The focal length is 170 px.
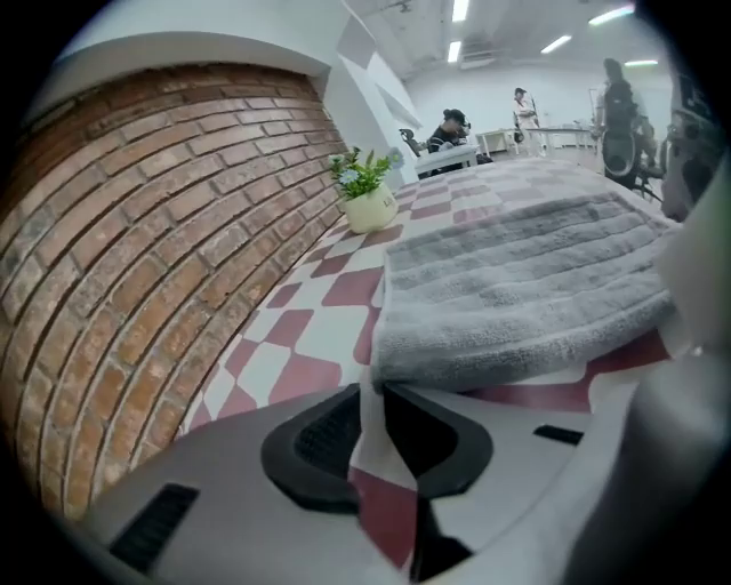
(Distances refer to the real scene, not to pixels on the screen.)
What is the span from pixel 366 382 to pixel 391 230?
11.06 inches

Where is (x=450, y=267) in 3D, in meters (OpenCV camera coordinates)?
(0.079, -0.028, 0.156)

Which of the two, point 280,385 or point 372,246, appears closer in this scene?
point 280,385

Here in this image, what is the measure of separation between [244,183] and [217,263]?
0.709ft

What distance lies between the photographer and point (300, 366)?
0.565 ft

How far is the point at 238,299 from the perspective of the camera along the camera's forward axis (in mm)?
319

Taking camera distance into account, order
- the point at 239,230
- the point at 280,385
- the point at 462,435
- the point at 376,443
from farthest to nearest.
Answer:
the point at 239,230
the point at 280,385
the point at 376,443
the point at 462,435

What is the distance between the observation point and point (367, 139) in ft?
2.198

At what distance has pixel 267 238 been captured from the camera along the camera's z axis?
386 mm

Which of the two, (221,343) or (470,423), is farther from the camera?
(221,343)

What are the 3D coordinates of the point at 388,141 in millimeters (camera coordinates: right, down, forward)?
(97, -758, 669)

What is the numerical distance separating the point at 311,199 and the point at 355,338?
0.536m

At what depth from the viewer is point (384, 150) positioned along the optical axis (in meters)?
0.691

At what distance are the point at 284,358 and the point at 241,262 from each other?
27.3cm

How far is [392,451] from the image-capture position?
8.6 centimetres

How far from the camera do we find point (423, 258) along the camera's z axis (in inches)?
7.28

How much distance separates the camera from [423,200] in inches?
14.97
